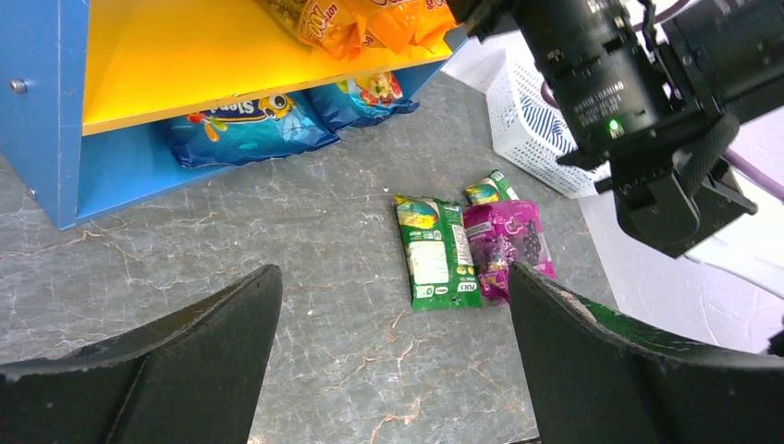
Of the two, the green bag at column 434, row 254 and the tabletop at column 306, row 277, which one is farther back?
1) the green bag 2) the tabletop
1
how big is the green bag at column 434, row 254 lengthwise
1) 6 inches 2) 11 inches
1
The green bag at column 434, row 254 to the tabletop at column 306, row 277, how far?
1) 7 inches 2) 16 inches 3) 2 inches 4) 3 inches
1
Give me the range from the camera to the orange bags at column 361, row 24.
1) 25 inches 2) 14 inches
2
